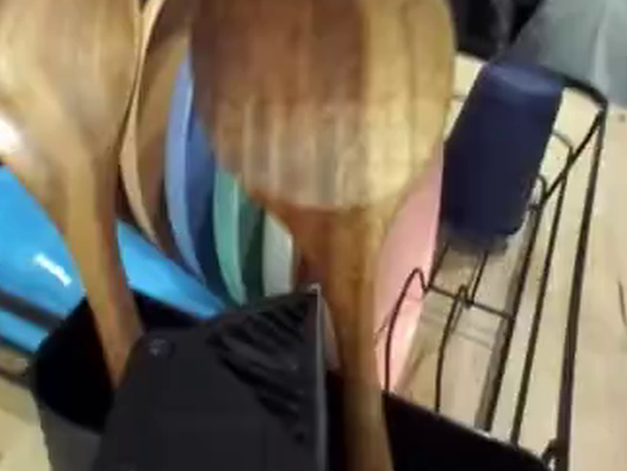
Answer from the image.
### If you measured from the camera, would the spot at pixel [415, 221] or the spot at pixel [345, 51] be closer?
the spot at pixel [345, 51]

### what depth is the spot at pixel [469, 227] at
Answer in mm.
482 millimeters

### Give the depth of the spot at pixel [179, 367] relative to the camera. Answer in mm.
136 millimeters

### Based on this photo, what's the distance between the spot at pixel [179, 367] and the spot at pixel [415, 221] (mm)?
301 millimeters

### How far does the spot at pixel [308, 442] lie from the point of view of this shot (mm)?
117 millimeters

### What is the distance between the spot at pixel [386, 97] and the spot at pixel [345, 51], measured point to point (mm)?
17 millimeters

### How far is the spot at pixel [413, 278] from where the picture was taken (mm)?
415 millimeters

